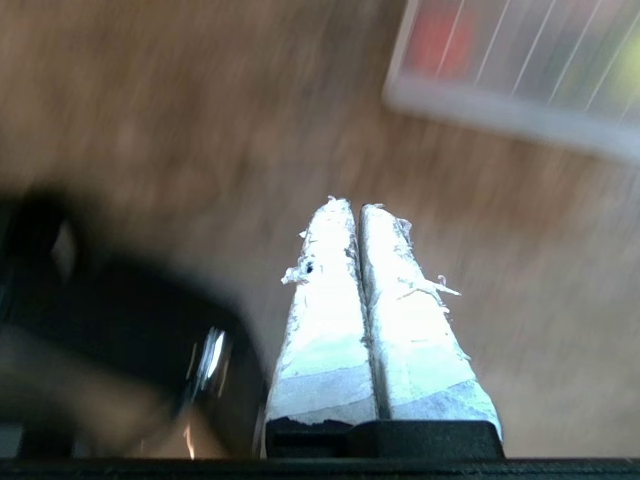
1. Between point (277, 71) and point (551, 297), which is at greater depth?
point (551, 297)
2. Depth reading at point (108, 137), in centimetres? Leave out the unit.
47.9
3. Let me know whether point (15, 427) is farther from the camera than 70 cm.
no
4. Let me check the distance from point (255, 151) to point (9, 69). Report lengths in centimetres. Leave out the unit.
26.6
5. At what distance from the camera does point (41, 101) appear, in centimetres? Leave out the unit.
45.9
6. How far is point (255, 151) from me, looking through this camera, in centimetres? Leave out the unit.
48.2
